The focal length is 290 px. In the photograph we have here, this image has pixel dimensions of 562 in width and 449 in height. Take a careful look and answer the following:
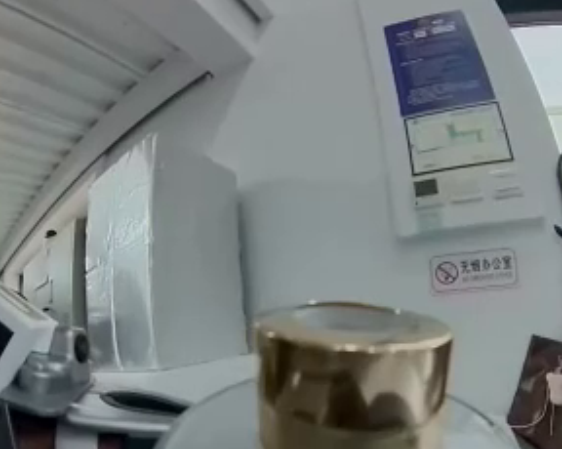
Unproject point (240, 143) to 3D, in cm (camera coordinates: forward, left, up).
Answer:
(130.6, 16.8, 33.9)

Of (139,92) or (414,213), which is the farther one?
(139,92)

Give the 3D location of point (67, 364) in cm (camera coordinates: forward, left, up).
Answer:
(16.8, 14.8, -8.0)

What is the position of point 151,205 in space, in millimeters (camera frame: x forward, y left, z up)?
(812, 346, 60)

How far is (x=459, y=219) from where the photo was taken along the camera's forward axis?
2.375 feet

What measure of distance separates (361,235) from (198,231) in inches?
19.72

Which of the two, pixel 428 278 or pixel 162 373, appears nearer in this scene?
pixel 162 373

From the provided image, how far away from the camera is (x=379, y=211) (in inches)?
35.41

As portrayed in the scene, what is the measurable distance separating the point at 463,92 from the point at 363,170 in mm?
397

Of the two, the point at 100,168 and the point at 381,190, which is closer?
the point at 381,190

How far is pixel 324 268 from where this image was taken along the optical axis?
37.12 inches

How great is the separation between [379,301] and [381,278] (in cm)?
7.1

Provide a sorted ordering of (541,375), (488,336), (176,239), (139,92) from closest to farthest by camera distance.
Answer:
(541,375)
(488,336)
(176,239)
(139,92)

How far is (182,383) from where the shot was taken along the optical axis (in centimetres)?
64.4

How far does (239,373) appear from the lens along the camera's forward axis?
800 mm

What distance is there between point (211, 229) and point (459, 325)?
2.646 feet

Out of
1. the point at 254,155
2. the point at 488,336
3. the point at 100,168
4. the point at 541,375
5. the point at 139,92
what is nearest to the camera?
the point at 541,375

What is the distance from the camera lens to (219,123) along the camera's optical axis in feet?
4.68

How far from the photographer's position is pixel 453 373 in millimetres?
638

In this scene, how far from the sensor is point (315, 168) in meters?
1.07

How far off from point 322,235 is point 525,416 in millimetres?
801

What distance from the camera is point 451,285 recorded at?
72.1 cm

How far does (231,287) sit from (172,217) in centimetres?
29.1
